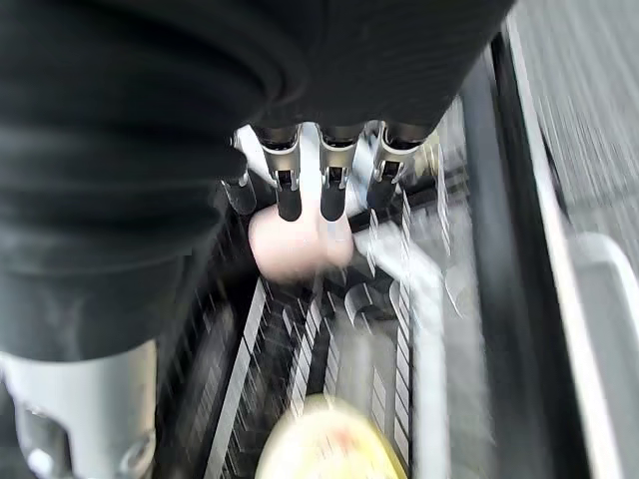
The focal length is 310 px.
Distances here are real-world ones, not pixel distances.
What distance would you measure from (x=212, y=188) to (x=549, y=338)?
0.17 m

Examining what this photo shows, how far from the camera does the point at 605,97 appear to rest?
68.4 cm

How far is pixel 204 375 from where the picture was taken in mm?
342

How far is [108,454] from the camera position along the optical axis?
8.3 cm

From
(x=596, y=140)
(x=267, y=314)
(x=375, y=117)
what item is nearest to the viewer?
(x=375, y=117)

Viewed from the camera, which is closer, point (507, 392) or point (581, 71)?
point (507, 392)

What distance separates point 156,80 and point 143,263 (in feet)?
0.09

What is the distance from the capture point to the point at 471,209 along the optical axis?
21.2 cm

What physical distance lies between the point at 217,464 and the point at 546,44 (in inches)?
47.92

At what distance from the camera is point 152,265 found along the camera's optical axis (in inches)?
2.16

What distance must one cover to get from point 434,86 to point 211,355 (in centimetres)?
34.8

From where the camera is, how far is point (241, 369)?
376 mm

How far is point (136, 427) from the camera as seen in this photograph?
86 millimetres

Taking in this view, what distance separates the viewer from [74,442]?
8.0cm

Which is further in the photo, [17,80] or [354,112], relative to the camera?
[354,112]

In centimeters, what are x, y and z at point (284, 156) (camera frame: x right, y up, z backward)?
(-0.8, 3.8, -11.7)

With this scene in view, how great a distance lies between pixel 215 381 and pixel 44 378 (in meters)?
0.31

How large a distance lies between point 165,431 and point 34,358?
290 mm

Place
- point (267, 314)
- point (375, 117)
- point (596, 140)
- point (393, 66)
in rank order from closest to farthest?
point (393, 66)
point (375, 117)
point (267, 314)
point (596, 140)

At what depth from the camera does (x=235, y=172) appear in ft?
0.22

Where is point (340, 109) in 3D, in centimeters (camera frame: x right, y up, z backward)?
(0.9, 3.6, -7.6)

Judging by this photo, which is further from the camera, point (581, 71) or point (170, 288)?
point (581, 71)

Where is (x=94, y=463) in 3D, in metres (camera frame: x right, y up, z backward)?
(-0.056, -0.055, -0.082)
